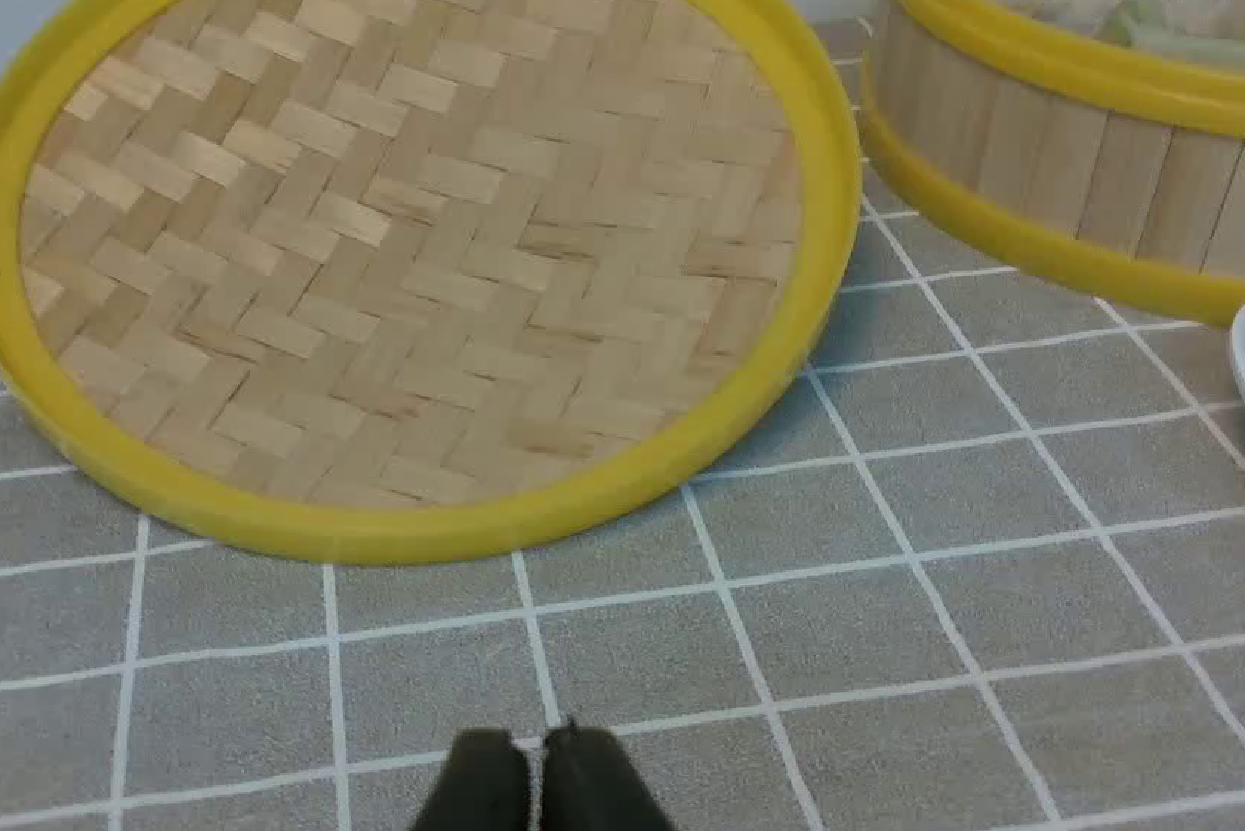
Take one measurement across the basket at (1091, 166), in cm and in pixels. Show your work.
True span ≈ 7.1 cm
Opposite edges: (1110, 301), (1177, 61)
Span in the image = √((1177 - 1110)² + (301 - 61)²) = 249 px
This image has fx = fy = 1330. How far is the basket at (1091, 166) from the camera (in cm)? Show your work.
Distance from the camera = focal length · true span / span in the image = 1330 · 7.1 / 249 = 37.9 cm
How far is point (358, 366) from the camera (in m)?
0.381
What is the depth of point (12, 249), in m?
0.383
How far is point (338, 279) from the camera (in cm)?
40.3
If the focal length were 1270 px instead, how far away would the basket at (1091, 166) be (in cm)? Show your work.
Distance from the camera = focal length · true span / span in the image = 1270 · 7.1 / 249 = 36.2 cm
